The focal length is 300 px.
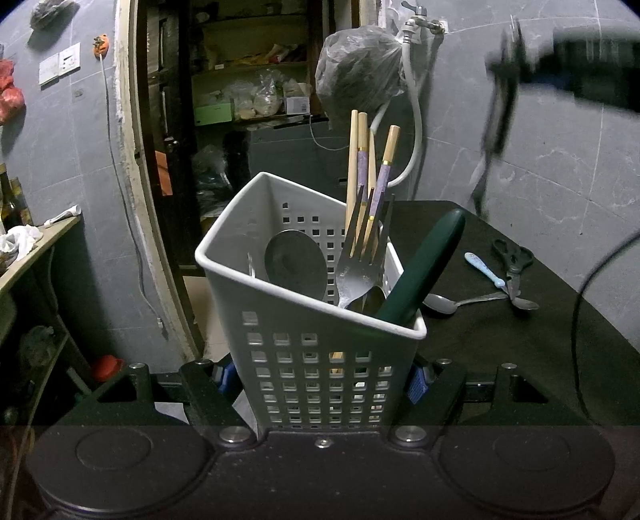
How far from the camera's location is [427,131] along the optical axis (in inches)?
29.97

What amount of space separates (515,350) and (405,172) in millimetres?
679

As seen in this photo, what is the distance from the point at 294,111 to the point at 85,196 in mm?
1498

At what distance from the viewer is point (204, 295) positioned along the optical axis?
1.618m

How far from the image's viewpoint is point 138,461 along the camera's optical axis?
0.046 metres

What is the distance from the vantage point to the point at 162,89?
47.11 inches

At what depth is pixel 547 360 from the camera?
10.26 inches

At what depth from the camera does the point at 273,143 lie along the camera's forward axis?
113.8 cm

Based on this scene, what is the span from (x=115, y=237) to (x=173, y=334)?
447 millimetres

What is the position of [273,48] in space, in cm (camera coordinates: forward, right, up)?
(154.7, -34.3, 153.1)

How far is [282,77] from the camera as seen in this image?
169.5cm

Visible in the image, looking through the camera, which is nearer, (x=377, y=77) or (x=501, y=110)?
(x=501, y=110)

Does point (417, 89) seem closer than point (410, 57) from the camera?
No

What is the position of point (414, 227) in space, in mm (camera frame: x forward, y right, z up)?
(558, 175, 96)

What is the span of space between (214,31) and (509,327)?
7.393 ft

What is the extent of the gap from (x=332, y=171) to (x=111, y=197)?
87.0 centimetres

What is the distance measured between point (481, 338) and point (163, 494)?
0.337 m

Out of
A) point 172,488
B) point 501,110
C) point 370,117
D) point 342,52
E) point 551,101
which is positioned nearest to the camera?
point 172,488

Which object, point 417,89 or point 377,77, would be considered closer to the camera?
point 377,77

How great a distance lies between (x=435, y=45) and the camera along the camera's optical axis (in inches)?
23.22

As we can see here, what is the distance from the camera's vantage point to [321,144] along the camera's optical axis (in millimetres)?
1144

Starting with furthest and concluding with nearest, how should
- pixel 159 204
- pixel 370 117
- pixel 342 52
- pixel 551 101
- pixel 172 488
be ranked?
pixel 159 204, pixel 370 117, pixel 342 52, pixel 551 101, pixel 172 488

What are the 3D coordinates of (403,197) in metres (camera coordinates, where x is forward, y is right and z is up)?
(0.943, 0.261, 0.264)
